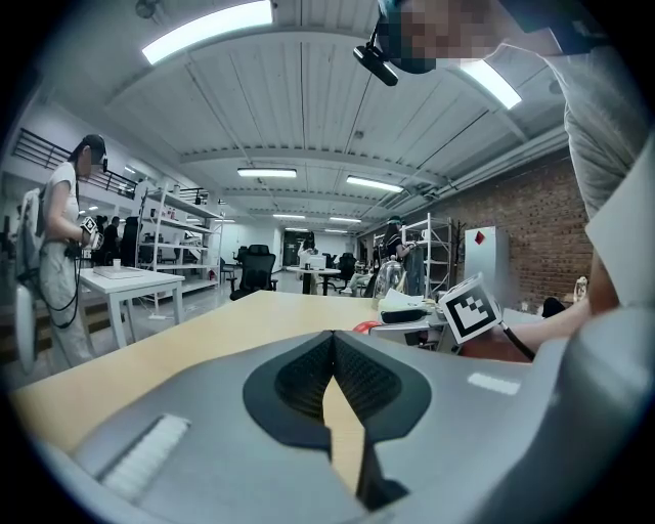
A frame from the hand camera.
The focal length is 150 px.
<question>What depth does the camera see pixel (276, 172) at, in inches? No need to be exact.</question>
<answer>The camera is 100 inches from pixel (276, 172).</answer>
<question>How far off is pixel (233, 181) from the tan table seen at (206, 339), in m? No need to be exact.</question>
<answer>Just about 4.46 meters.</answer>
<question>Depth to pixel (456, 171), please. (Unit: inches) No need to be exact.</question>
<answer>About 91 inches.</answer>
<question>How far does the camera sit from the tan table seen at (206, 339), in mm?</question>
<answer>Close to 273 millimeters.</answer>
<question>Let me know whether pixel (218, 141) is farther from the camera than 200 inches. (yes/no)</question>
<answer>no</answer>
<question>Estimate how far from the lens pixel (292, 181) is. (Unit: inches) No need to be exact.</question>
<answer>Its depth is about 141 inches.</answer>
